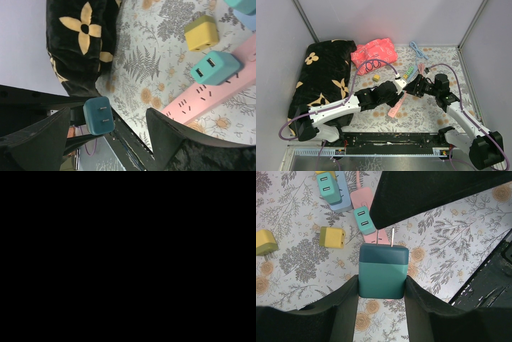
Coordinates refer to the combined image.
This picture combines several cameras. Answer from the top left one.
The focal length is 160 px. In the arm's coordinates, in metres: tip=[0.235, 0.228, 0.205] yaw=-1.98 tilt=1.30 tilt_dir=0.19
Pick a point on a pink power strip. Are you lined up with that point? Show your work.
Pink power strip: pixel (204, 98)
Spot straight below the gripper: (217, 103)
Gap right in the image ≈ -0.015 m
Gap up in the image ≈ 0.008 m
Image right, in the arm's axes = (cos(yaw), sin(yaw)) = (cos(-1.98), sin(-1.98)) = (-0.398, -0.917)
Image up, in the arm's axes = (-sin(yaw), cos(yaw)) = (0.917, -0.398)
Move = gap right × image right + gap up × image up = -0.015 × (-0.398, -0.917) + 0.008 × (0.917, -0.398) = (0.013, 0.011) m
New position = tip + move = (0.235, 0.228) + (0.013, 0.011) = (0.248, 0.239) m
Length of the move = √(0.013² + 0.011²) = 0.017 m
Lined up (within 0.02 m)? 0.017 < 0.02, so yes
